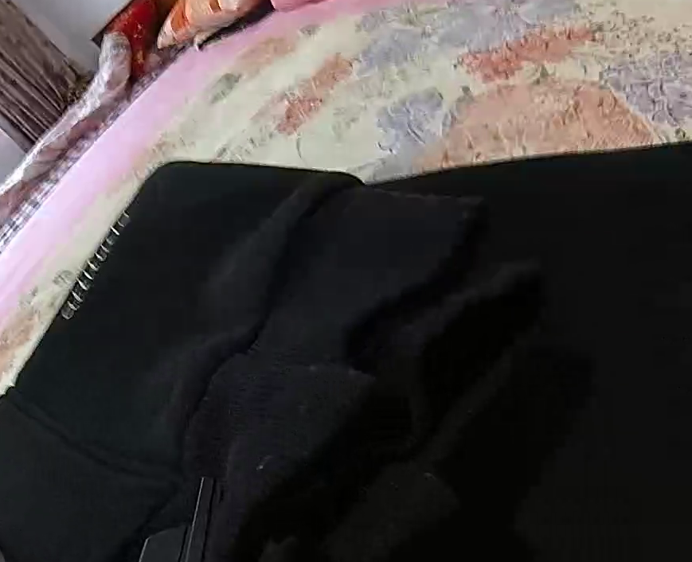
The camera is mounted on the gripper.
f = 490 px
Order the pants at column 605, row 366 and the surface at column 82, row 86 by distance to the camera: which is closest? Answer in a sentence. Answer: Between the surface at column 82, row 86 and the pants at column 605, row 366, the nearer to the camera turns out to be the pants at column 605, row 366.
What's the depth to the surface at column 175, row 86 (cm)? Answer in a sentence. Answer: As far as I can tell, the surface at column 175, row 86 is 132 centimeters from the camera.
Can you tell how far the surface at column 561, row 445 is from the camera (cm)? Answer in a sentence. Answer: The z-distance from the camera to the surface at column 561, row 445 is 11 centimeters.
